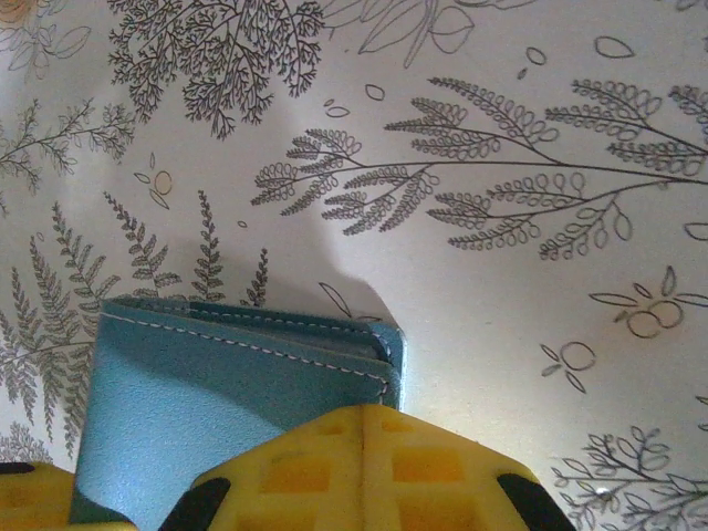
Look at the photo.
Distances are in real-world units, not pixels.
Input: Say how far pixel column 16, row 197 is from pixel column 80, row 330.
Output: 6 cm
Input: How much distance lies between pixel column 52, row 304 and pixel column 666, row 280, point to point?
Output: 19 cm
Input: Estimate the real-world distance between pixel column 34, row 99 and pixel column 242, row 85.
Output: 10 cm
